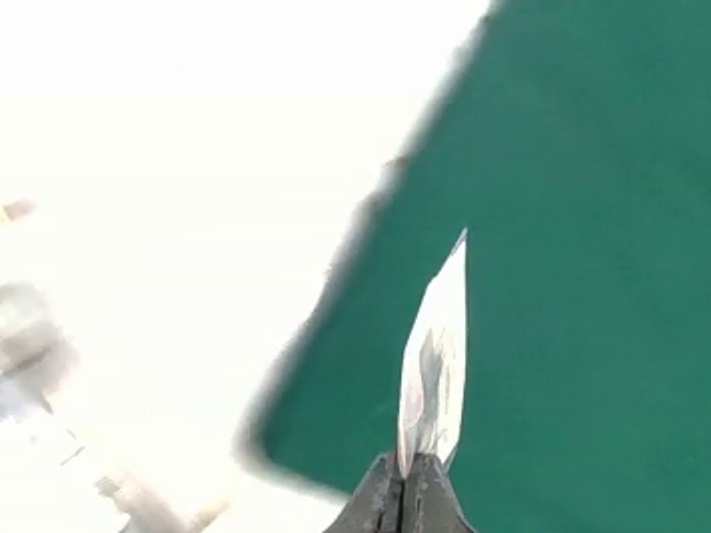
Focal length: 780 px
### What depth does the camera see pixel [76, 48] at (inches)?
8.6 inches

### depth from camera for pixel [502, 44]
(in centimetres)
26.0 centimetres

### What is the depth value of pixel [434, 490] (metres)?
0.116 metres

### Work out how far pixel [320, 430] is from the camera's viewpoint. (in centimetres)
26.9 centimetres

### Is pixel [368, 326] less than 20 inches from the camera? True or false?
true

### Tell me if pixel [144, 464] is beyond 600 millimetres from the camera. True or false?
false

